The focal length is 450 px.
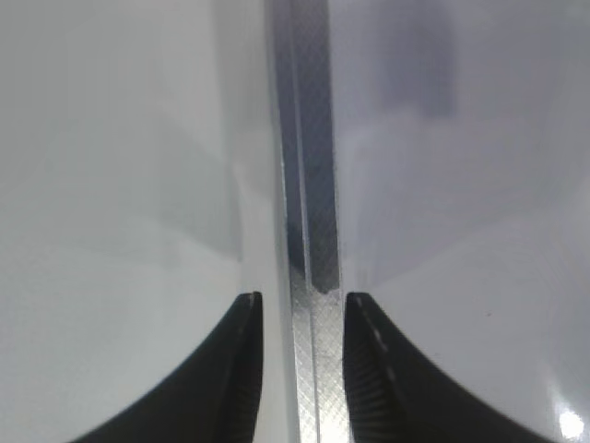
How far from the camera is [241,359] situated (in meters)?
0.086

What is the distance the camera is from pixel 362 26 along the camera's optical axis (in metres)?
0.105

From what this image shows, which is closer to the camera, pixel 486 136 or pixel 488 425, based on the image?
pixel 488 425

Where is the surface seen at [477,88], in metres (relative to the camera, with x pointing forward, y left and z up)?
(0.107, -0.042, 0.028)

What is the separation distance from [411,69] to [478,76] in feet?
0.052

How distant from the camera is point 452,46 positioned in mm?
105

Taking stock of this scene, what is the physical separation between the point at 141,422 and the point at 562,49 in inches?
4.51

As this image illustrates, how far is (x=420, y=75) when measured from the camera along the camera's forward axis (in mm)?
107

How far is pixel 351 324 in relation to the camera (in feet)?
0.351

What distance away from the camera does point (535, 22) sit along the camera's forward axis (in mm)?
104

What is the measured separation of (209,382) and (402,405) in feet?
0.103

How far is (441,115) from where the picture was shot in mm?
109

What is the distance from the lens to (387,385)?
0.258 feet

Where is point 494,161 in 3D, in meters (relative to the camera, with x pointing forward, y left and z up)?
(0.111, -0.048, 0.012)

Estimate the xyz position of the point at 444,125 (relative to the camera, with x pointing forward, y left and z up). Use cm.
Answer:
(11.0, -3.6, 2.0)

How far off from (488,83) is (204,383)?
90 millimetres

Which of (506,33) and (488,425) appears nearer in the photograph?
(488,425)

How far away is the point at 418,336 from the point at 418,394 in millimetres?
48

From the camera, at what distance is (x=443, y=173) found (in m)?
0.113

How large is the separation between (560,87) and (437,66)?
29 millimetres
